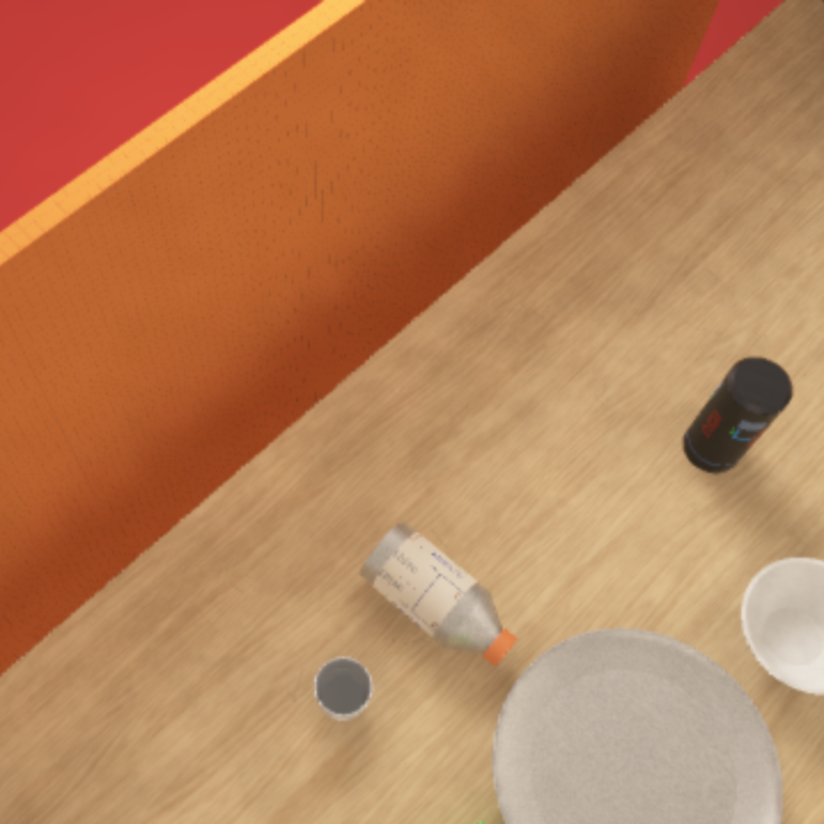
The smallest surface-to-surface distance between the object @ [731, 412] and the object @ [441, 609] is 23.6 cm.
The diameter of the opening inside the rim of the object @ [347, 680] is 4.4 cm.
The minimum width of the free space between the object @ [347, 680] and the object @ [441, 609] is 6.1 cm.
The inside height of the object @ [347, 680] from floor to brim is 4.5 cm.
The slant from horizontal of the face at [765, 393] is 1 degree.
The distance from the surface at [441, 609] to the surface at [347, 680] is 10.3 cm.
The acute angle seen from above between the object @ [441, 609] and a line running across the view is 40 degrees.
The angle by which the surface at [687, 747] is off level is 0 degrees.
